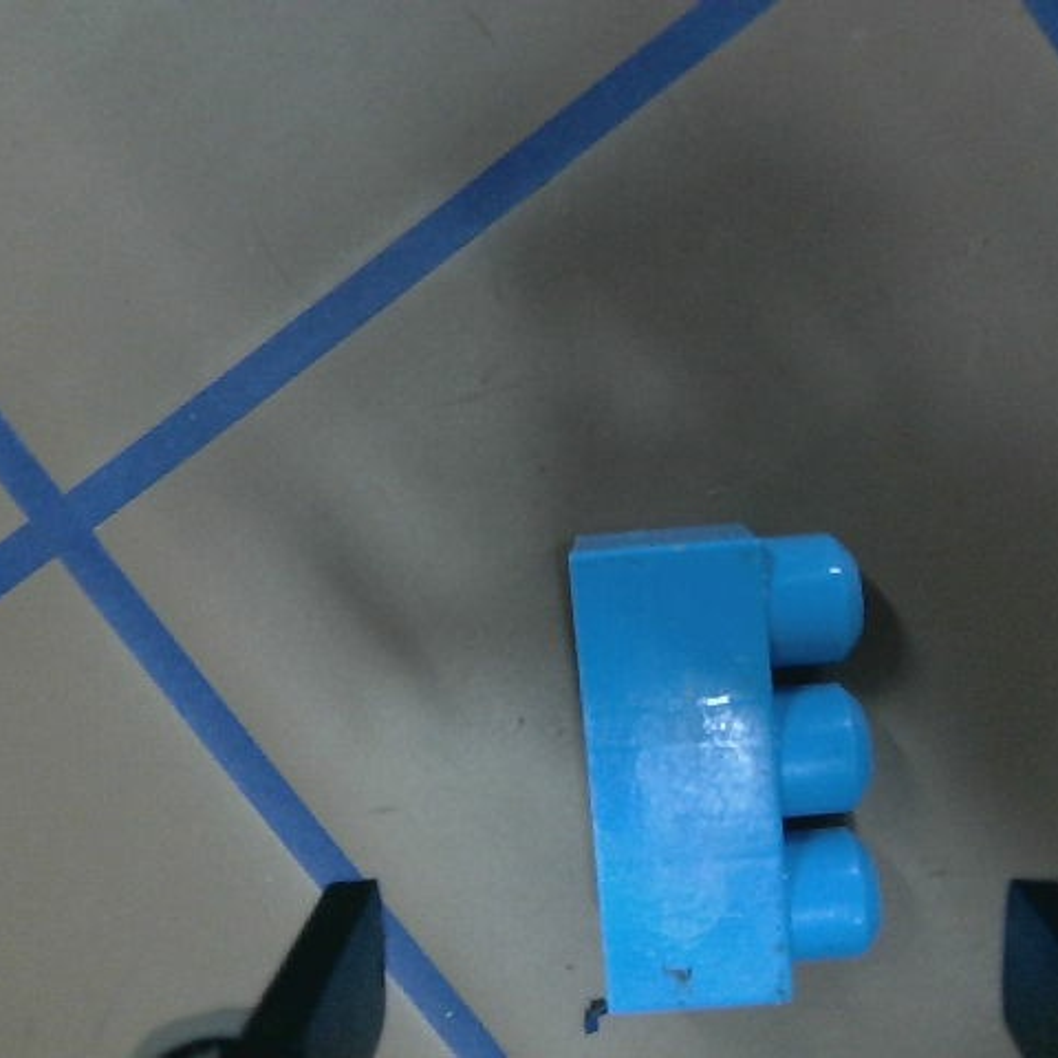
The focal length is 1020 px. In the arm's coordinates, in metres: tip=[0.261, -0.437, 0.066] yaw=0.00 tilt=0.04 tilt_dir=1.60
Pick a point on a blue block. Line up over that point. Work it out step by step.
Blue block: at (706, 754)
Going straight down, the gripper lands at: (686, 810)
Error right in the picture ≈ 0.004 m
Error up in the picture ≈ 0.011 m
Picture right, in the arm's axes = (cos(yaw), sin(yaw)) = (cos(0.00), sin(0.00)) = (1.000, 0.000)
Picture up, in the arm's axes = (-sin(yaw), cos(yaw)) = (0.000, 1.000)
Move = error right × picture right + error up × picture up = 0.004 × (1.000, 0.000) + 0.011 × (0.000, 1.000) = (0.004, 0.011) m
Goal = tip + move = (0.261, -0.437) + (0.004, 0.011) = (0.265, -0.426) m
Length of the move = √(0.004² + 0.011²) = 0.012 m
Already lined up (within 0.02 m)? 0.012 < 0.02, so yes
